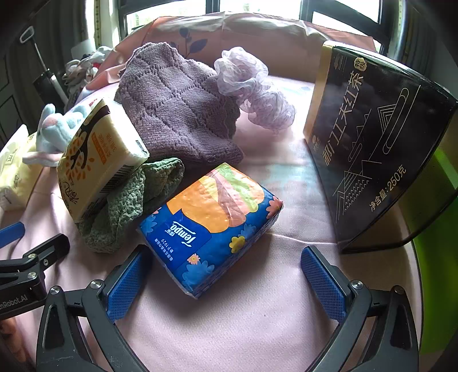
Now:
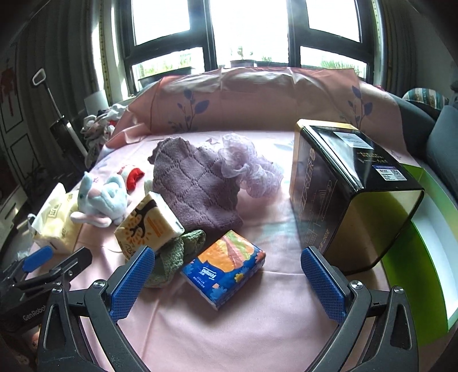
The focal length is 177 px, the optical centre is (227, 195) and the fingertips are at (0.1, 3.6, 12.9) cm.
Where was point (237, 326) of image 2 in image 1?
[229, 328]
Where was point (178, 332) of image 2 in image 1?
[134, 331]
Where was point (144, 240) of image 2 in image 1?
[85, 171]
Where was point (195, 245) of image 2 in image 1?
[166, 183]
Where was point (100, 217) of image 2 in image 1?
[53, 153]
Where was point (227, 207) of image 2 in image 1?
[221, 133]
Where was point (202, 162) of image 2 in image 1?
[191, 75]
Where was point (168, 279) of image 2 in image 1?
[115, 239]
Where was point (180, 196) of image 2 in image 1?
[152, 108]
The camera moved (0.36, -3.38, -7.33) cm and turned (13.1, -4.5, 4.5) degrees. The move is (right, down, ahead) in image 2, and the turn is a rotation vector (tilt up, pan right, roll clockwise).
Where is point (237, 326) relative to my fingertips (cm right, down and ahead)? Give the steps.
Same point in image 1: (229, 328)
Lens distortion: too large to triangulate
Estimated depth ≈ 13.0 cm
Right of the camera ≈ 0.9 cm
Down from the camera ≈ 12.1 cm
From the fingertips = (right, down, depth) − fingertips = (0.9, 12.1, 13.0) − (0.1, 3.6, 12.9) = (0.8, 8.5, 0.1) cm
Between the fingers? no
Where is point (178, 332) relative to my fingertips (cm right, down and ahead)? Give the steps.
Same point in image 1: (134, 331)
Lens distortion: significant, but it mostly cancels in the depth
Corrected for the turn = (134, 331) rotated by (-13.1, 4.5, -4.5) degrees = (145, 411)
Parallax in y = 411 − 332 = 79 px
Pixels from centre = 411 − 195 = 216 px
Depth = (focal length × move down − pixels from centre × move ahead) ÷ parallax = (177 × (-3.38) − 216 × (-7.33)) ÷ 79 = (-598.26 − (-1583.28)) ÷ 79 = 985.02 ÷ 79 = 12.5 cm
Right of the camera ≈ -4.6 cm
Down from the camera ≈ 12.9 cm
From the fingertips = (right, down, depth) − fingertips = (-4.6, 12.9, 12.5) − (0.1, 3.6, 12.9) = (-4.7, 9.3, -0.4) cm
Between the fingers? no
